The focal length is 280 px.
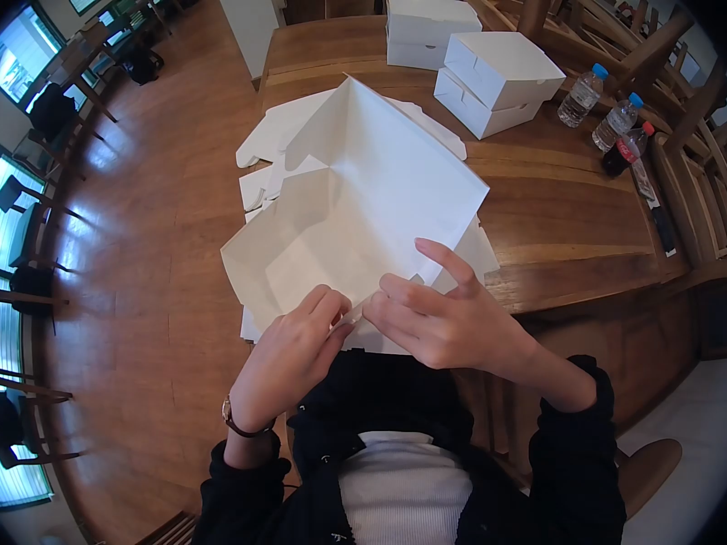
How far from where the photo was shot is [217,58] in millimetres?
1571

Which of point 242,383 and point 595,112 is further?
point 595,112

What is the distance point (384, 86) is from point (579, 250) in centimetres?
43.9

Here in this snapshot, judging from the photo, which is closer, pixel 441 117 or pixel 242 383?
pixel 242 383

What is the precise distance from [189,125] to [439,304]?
1.95 m

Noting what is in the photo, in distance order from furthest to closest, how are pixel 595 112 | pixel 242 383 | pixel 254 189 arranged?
pixel 595 112
pixel 254 189
pixel 242 383

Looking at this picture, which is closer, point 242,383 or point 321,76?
point 242,383

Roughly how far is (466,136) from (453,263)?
34.2 centimetres

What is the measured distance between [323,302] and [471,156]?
33.1cm

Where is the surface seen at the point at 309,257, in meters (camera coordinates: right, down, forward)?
(-0.067, -0.019, 0.343)

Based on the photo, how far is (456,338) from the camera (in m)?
0.18

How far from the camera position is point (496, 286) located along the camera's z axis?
0.34m

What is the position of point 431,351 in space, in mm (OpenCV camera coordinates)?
(49, 56, 189)

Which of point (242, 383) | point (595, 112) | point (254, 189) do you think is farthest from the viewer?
point (595, 112)

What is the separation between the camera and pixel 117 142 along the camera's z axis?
1523 millimetres

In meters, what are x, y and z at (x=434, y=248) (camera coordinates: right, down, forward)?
(0.044, -0.015, 0.170)

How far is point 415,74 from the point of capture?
44.2 centimetres

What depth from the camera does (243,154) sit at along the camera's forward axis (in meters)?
0.40

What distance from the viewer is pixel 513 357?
20.1 cm

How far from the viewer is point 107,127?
1.62m

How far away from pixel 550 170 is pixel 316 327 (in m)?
0.46

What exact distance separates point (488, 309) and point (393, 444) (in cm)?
28.2

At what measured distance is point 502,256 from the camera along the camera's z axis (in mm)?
350
